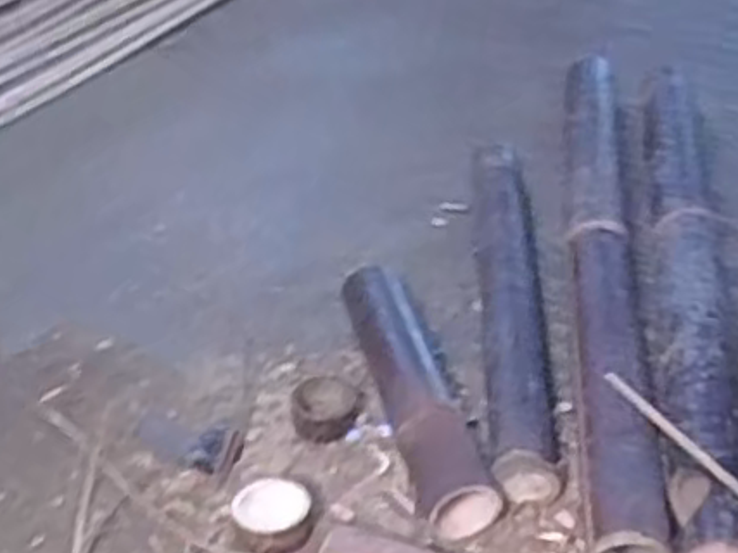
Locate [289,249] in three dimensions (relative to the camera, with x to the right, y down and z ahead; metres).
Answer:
(-0.086, -0.029, 1.115)

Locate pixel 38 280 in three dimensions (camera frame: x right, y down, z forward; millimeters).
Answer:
(-363, 5, 1133)

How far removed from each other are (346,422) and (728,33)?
0.873 meters

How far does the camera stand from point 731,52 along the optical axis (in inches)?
53.33

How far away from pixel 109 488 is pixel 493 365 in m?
0.345

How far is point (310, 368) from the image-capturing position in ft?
3.162

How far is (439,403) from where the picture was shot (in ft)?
2.751

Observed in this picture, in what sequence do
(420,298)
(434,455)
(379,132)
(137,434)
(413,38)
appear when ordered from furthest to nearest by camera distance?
(413,38)
(379,132)
(420,298)
(137,434)
(434,455)

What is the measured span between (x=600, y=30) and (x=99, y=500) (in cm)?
97.6

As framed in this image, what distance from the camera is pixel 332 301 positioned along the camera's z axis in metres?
1.028

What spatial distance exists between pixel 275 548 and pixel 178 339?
0.940 ft

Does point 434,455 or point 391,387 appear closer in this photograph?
point 434,455

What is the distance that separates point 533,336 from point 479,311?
6.4 centimetres

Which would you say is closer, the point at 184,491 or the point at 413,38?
the point at 184,491

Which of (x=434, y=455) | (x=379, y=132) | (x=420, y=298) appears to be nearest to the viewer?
(x=434, y=455)

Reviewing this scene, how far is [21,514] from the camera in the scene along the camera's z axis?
833 millimetres

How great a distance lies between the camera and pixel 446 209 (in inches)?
45.18

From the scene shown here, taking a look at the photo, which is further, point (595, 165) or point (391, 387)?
point (595, 165)

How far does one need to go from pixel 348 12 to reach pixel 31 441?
0.804 metres

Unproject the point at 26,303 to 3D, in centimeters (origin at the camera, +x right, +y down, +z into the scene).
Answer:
(-37.2, 2.9, 112.1)

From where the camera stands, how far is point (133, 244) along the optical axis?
3.718ft

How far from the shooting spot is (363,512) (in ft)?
2.725

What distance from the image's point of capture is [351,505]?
83.8cm
